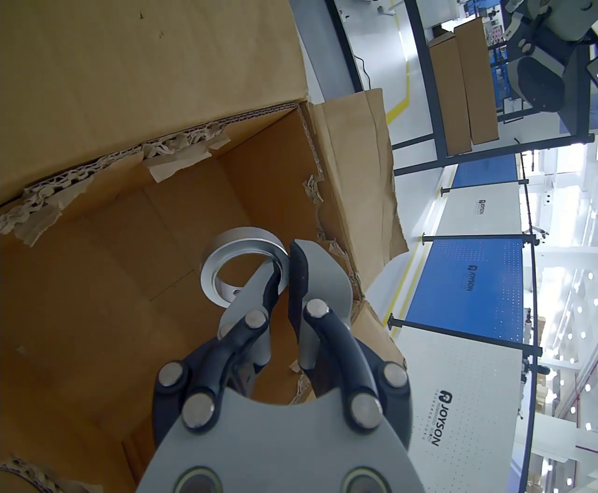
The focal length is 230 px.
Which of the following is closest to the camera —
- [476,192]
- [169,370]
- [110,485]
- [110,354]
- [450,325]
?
[169,370]

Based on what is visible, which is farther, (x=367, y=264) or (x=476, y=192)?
(x=476, y=192)

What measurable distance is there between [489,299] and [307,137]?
7.405ft

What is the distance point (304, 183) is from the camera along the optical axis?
0.243 meters

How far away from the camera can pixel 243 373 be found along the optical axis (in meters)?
0.074

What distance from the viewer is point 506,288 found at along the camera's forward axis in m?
1.701

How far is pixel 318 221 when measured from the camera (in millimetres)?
264

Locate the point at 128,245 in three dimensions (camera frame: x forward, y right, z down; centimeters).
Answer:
(23.9, -17.2, -0.1)

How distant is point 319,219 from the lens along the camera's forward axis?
0.262 metres

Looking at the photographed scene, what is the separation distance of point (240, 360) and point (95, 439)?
247 millimetres

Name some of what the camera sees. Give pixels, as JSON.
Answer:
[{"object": "ring", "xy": [243, 266]}]

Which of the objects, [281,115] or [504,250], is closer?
[281,115]

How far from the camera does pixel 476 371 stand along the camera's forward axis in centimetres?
141.6

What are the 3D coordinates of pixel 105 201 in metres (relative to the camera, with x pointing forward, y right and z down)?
(0.210, -0.175, -0.044)

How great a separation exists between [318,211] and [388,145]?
0.137 m

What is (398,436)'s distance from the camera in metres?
0.053

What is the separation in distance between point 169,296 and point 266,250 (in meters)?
0.207

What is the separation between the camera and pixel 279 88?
0.553 feet
